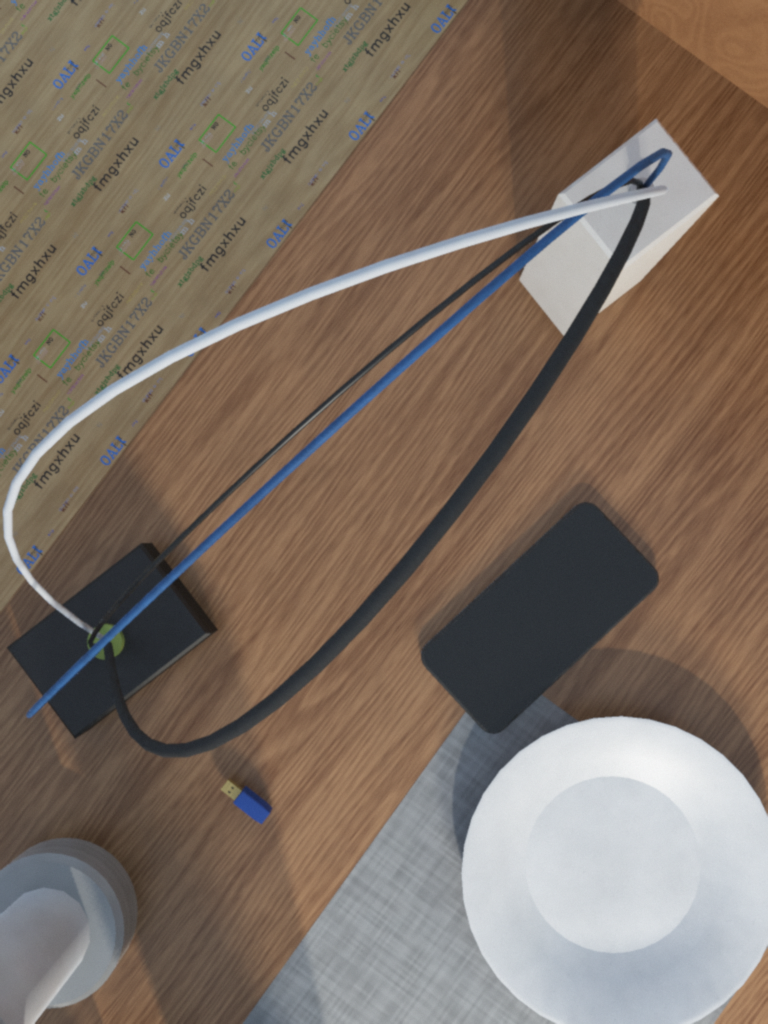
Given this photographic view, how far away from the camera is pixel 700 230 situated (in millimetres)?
564

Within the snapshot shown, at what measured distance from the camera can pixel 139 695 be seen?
561 millimetres

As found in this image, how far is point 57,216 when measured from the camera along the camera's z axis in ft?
4.165

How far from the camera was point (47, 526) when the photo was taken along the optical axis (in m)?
1.253

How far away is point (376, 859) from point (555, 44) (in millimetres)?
575

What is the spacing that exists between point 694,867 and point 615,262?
432 millimetres

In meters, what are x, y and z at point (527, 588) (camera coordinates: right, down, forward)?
(0.096, 0.051, 0.550)

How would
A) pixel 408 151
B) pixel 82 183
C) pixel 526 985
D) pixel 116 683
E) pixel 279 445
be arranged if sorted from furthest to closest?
pixel 82 183
pixel 408 151
pixel 526 985
pixel 116 683
pixel 279 445

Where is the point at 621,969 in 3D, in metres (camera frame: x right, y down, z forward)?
(0.157, 0.302, 0.540)

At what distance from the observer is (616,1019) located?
527 millimetres

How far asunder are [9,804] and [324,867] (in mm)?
220

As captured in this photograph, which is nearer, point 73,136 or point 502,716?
point 502,716

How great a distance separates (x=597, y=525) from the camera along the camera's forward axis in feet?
1.805

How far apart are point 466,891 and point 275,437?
1.066ft

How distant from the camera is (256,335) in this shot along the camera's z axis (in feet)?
1.863

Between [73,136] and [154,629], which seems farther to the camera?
[73,136]

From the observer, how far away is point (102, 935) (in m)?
0.521
